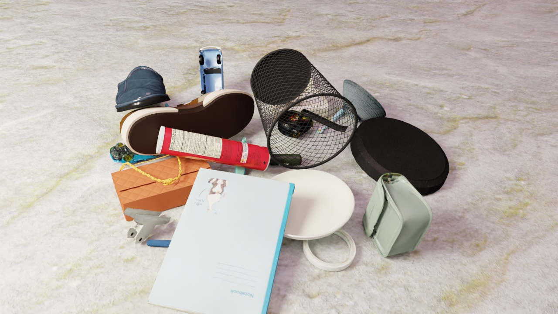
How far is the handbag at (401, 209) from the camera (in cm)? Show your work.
Edge pixels: (391, 172), (390, 256)
Physical size across the line of sight: about 14.6 cm
Size in the image = sqrt((391 - 390)^2 + (256 - 172)^2) = 84 px
Focal length: about 400 px
Distance from the camera = focal length * physical size / size in the image = 400 * 14.6 / 84 = 69.5 cm
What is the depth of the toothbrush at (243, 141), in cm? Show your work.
Edge pixels: (245, 136), (239, 174)
Physical size across the line of sight: about 8.0 cm
Size in the image = sqrt((245 - 239)^2 + (174 - 136)^2) = 38 px
Distance from the camera = focal length * physical size / size in the image = 400 * 8.0 / 38 = 84.2 cm
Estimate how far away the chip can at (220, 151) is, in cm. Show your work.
Edge pixels: (157, 139), (269, 161)
Physical size across the line of sight: about 22.2 cm
Size in the image = sqrt((269 - 157)^2 + (161 - 139)^2) = 114 px
Distance from the camera = focal length * physical size / size in the image = 400 * 22.2 / 114 = 77.9 cm
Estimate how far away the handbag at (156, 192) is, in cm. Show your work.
Edge pixels: (116, 191), (210, 168)
Physical size across the line of sight: about 18.4 cm
Size in the image = sqrt((210 - 116)^2 + (191 - 168)^2) = 97 px
Distance from the camera = focal length * physical size / size in the image = 400 * 18.4 / 97 = 75.9 cm
